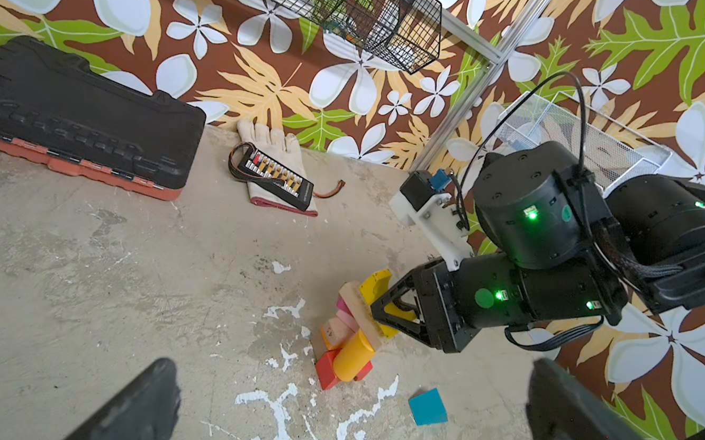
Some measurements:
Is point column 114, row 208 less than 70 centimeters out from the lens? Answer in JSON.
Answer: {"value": true}
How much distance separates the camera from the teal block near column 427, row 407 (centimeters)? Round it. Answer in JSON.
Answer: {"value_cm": 49}
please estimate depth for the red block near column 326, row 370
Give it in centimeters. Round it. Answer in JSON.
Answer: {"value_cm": 44}
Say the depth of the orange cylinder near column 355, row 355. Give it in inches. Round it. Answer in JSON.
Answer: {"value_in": 16}
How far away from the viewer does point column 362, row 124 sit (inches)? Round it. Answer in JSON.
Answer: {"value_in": 36}
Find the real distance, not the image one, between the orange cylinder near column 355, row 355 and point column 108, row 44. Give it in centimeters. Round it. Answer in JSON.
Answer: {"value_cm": 58}
